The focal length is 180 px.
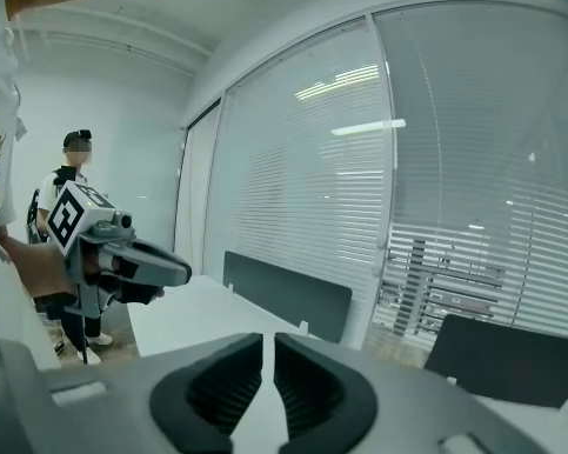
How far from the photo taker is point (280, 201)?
849mm

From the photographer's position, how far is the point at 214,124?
1450mm

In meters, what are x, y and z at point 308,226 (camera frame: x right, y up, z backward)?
(0.103, 0.003, -0.740)

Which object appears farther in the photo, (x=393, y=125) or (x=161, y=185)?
(x=161, y=185)

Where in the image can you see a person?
(35, 268)

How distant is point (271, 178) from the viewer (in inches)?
35.58

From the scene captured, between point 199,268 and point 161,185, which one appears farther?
point 161,185

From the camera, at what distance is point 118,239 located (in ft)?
0.532

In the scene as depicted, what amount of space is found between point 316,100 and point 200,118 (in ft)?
5.175

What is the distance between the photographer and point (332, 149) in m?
0.703

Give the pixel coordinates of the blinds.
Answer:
(458, 169)

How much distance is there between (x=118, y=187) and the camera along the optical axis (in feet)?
5.188

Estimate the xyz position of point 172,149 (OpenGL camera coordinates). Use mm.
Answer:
(-1435, 1044, -2008)

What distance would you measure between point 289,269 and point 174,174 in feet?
6.992

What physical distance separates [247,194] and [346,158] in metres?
0.574

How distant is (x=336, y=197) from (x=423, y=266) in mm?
385

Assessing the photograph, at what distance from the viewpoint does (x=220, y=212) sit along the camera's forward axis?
117.7 centimetres

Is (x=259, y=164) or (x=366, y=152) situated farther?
(x=259, y=164)

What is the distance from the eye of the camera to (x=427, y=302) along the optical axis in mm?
443
